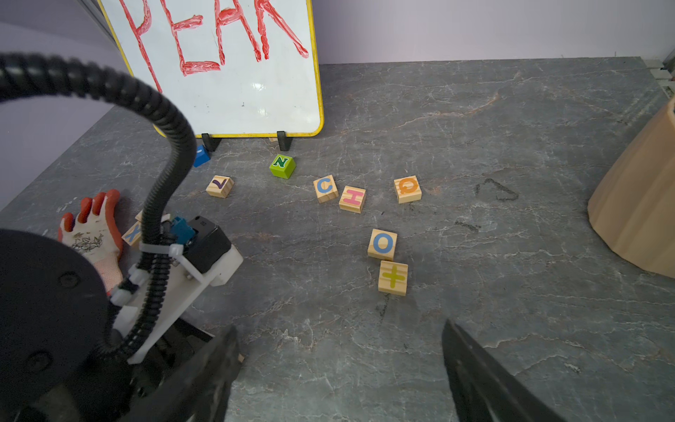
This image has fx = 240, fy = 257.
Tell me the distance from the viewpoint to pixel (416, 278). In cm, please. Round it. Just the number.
27

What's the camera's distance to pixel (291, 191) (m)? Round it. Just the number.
0.36

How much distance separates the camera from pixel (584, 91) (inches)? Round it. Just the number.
15

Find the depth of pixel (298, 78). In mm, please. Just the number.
352

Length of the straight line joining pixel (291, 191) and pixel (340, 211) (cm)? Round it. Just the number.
9

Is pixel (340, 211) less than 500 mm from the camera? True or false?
True.

